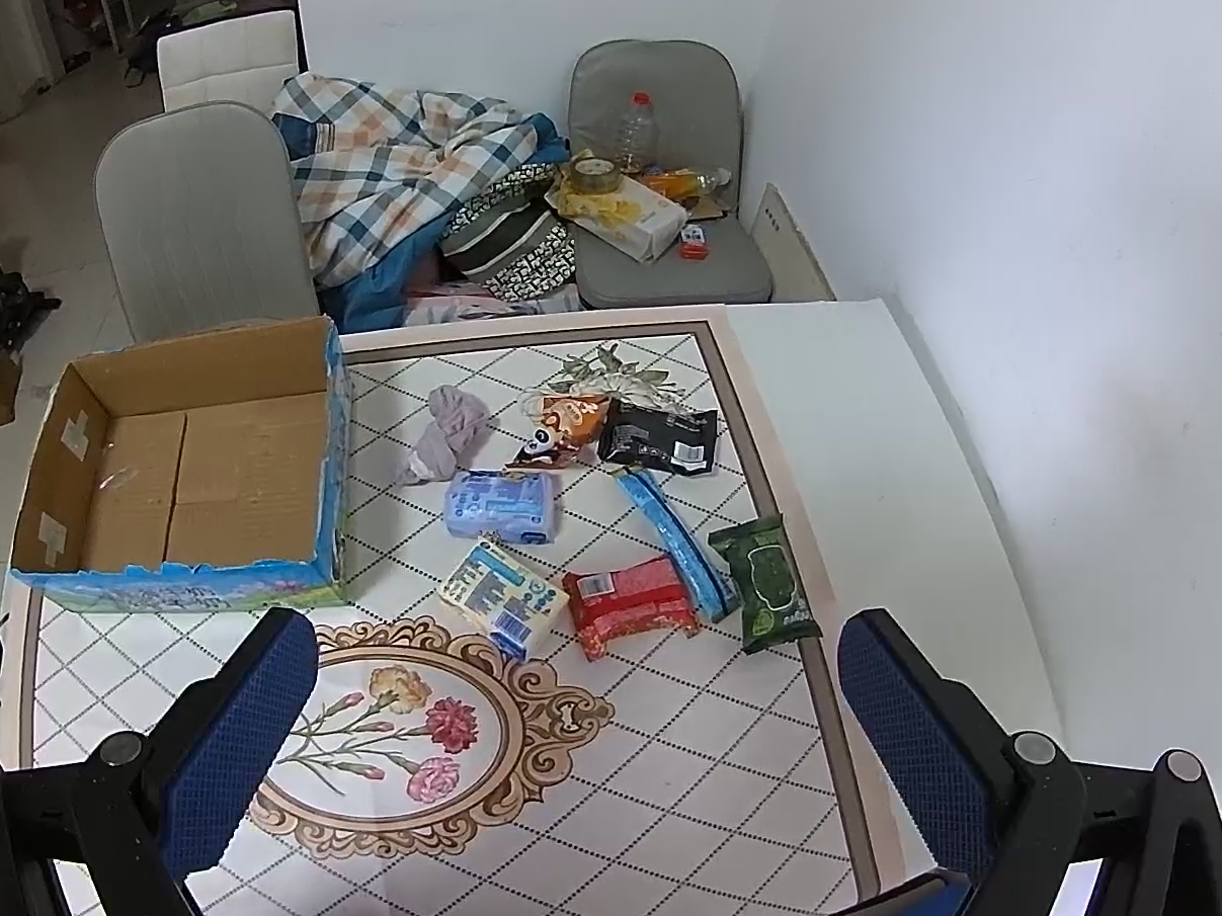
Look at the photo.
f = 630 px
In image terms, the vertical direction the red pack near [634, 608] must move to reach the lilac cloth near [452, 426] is up.
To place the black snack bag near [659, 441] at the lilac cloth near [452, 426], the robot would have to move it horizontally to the left in the image.
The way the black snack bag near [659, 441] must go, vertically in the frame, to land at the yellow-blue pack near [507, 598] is down.
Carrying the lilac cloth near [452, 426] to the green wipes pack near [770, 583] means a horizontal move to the right in the frame.
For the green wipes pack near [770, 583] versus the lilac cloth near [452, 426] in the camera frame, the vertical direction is down.
